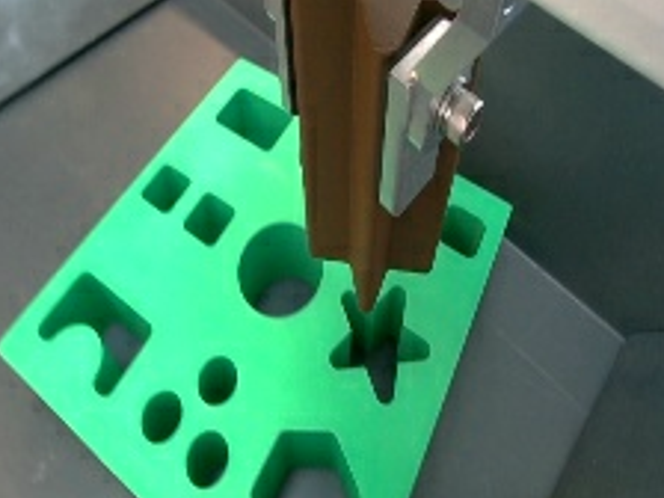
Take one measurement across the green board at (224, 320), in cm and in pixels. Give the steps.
Physical size ≈ 23.1 cm
Edges: (82, 243), (431, 433)
Size in pixels = √((431 - 82)² + (433 - 243)²) = 397 px
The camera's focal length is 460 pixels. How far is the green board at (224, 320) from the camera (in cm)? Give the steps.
Depth = focal length × physical size / size in pixels = 460 × 23.1 / 397 = 26.8 cm
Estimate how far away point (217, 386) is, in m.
0.272
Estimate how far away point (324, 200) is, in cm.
16.8
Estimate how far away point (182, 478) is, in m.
0.230
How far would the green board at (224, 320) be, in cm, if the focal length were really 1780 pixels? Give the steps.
Depth = focal length × physical size / size in pixels = 1780 × 23.1 / 397 = 103.6 cm
